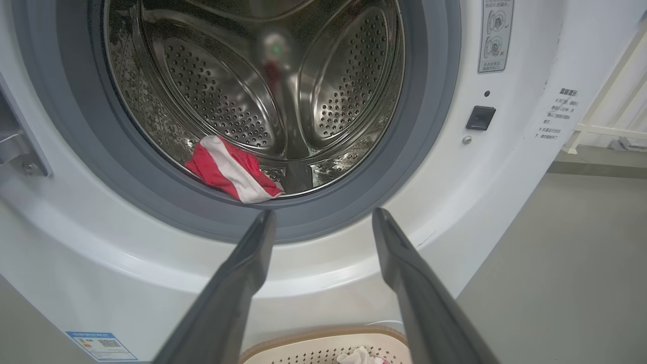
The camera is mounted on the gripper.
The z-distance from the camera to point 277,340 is 35.1 cm.
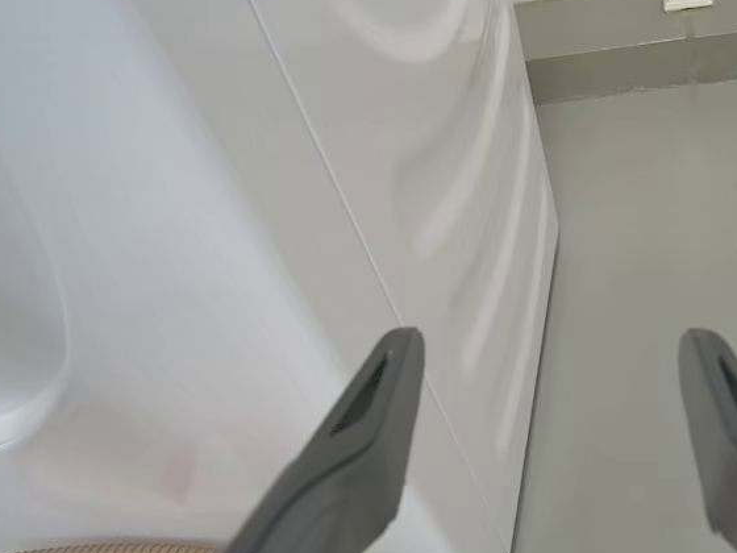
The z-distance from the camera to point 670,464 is 46.9 cm.
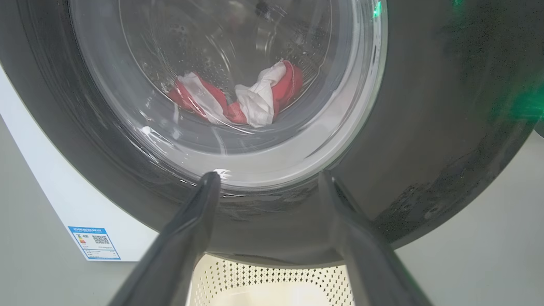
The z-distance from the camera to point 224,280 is 49.9 cm.
